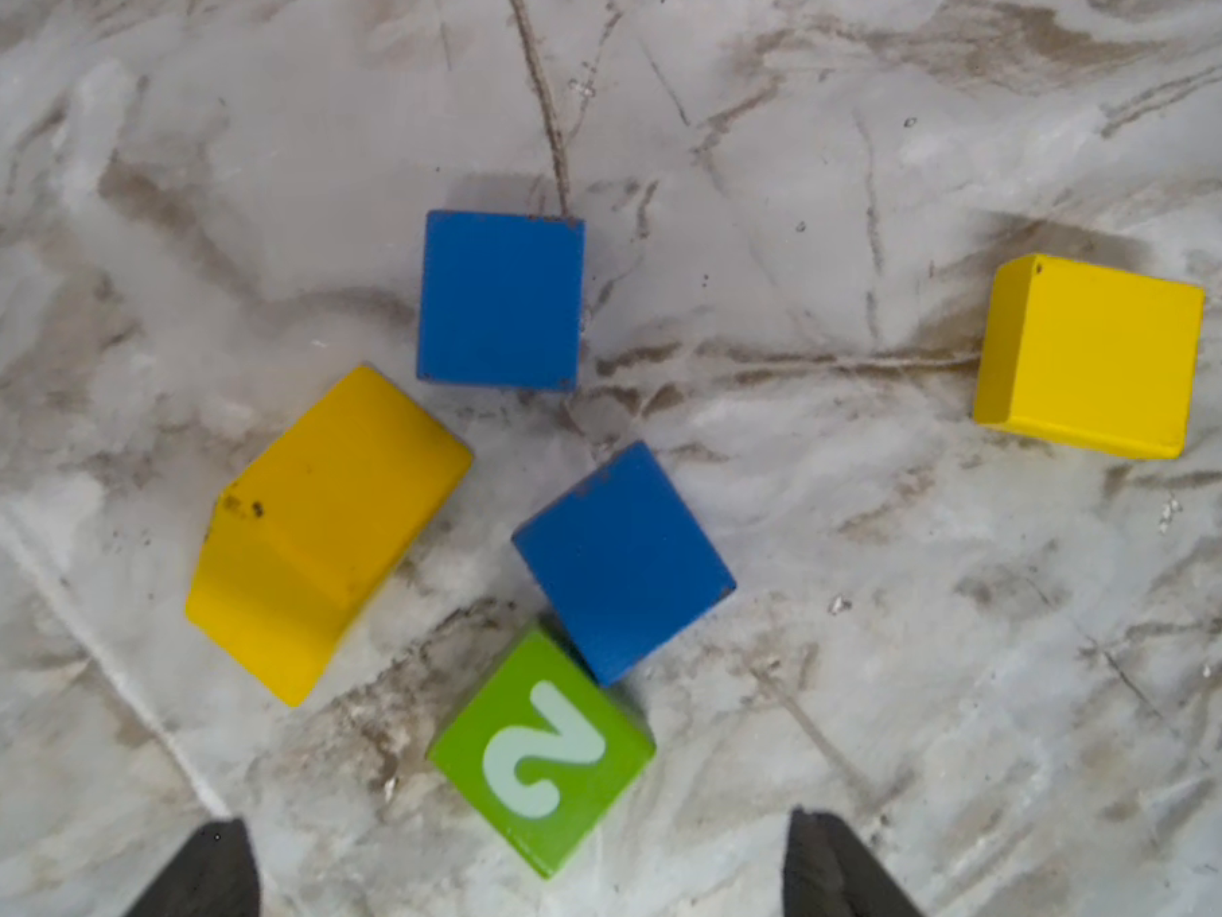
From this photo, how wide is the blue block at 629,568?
Approx. 2.9 cm

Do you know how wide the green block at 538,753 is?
Approx. 3.0 cm

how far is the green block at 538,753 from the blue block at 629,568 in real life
Approx. 3.4 cm

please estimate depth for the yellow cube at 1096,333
Approx. 16.3 cm

